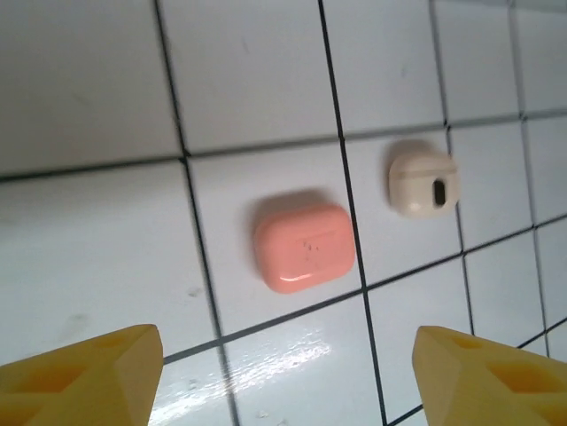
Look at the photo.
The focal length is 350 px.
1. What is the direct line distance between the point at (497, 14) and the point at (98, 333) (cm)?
Roughly 37.3 centimetres.
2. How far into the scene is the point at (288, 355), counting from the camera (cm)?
Somewhere near 20.9 centimetres.
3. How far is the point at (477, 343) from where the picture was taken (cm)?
About 7.4 centimetres.
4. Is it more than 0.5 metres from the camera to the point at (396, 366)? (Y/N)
N
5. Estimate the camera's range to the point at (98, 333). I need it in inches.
Somewhere near 6.5 inches.
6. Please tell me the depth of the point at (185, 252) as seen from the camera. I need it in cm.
About 18.3 centimetres from the camera.
